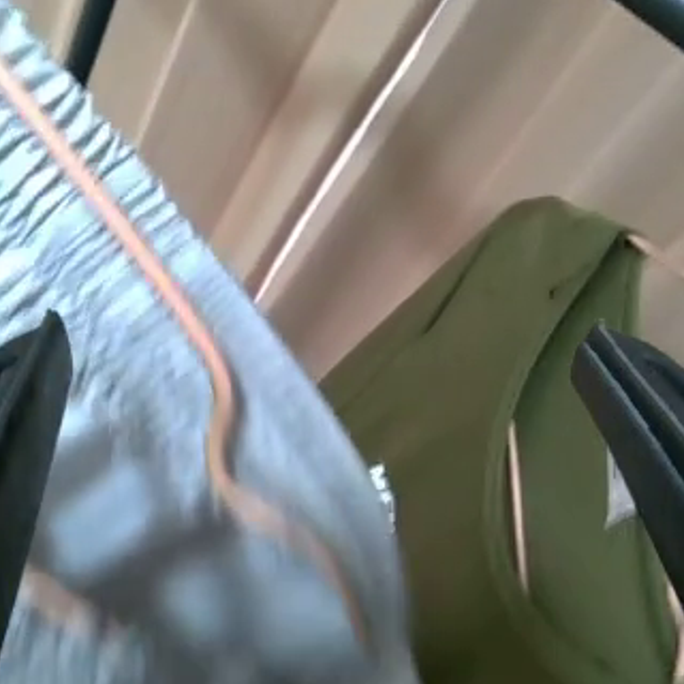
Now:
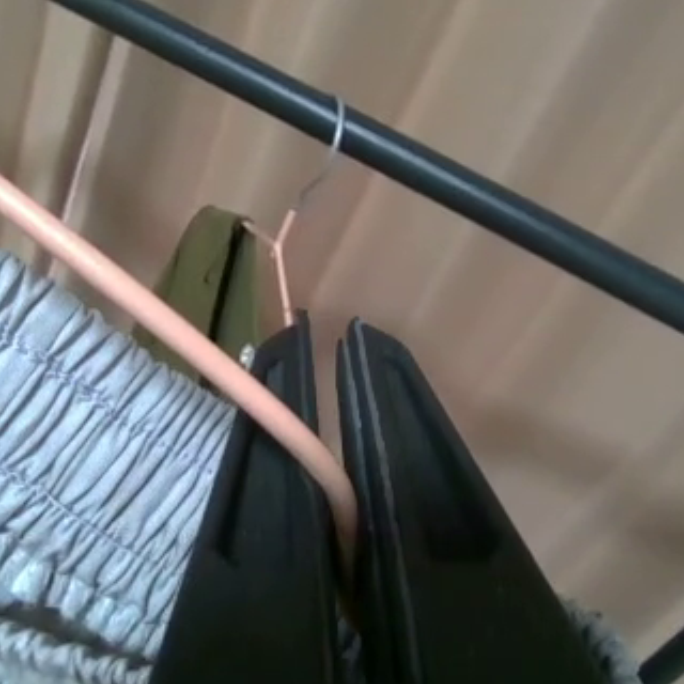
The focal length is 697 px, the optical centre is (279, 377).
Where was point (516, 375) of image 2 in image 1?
out of view
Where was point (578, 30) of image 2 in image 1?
out of view
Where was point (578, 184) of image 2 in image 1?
out of view
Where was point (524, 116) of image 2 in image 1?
out of view
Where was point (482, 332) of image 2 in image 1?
out of view
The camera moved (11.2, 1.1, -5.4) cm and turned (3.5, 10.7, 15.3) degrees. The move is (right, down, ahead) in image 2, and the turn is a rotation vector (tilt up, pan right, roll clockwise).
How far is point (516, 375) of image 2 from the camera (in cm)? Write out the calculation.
In image 1: out of view, so can't triangulate
Depth ≈ 59.9 cm
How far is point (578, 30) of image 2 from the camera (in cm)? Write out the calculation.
In image 1: out of view, so can't triangulate
Depth ≈ 45.1 cm
